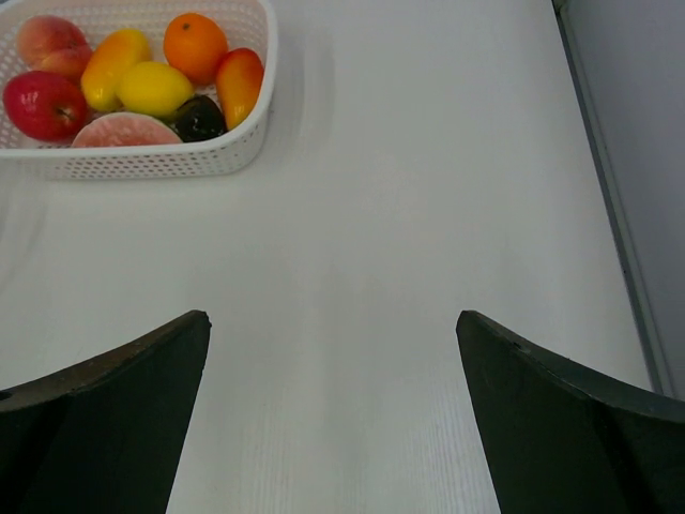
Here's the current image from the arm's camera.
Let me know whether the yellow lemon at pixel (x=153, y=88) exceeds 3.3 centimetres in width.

yes

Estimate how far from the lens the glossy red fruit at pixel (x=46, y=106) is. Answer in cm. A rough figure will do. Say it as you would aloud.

forty-seven centimetres

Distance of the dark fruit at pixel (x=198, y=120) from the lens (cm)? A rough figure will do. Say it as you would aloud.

forty-seven centimetres

